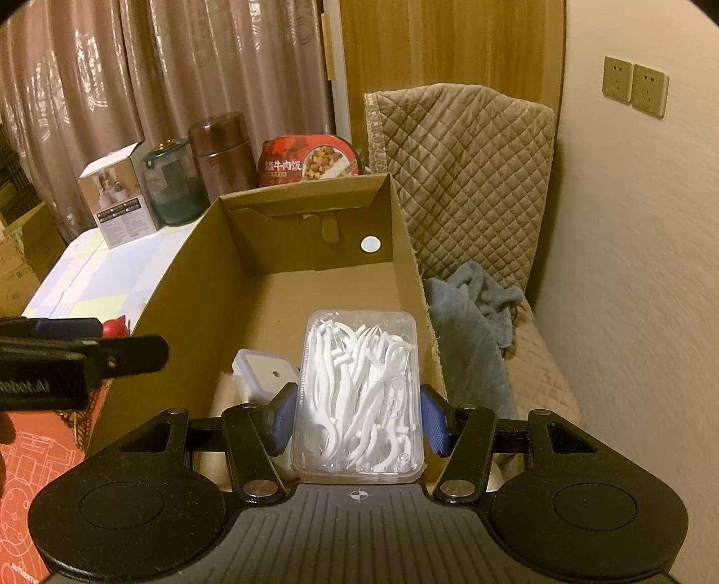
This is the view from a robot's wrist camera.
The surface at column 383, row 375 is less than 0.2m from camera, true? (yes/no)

yes

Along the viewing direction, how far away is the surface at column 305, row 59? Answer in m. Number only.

1.109

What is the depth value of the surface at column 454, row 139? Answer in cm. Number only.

58.2

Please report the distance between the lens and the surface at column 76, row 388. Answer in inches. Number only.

3.5

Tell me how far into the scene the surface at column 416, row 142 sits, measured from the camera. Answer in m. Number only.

0.589

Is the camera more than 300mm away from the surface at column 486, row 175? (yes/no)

yes

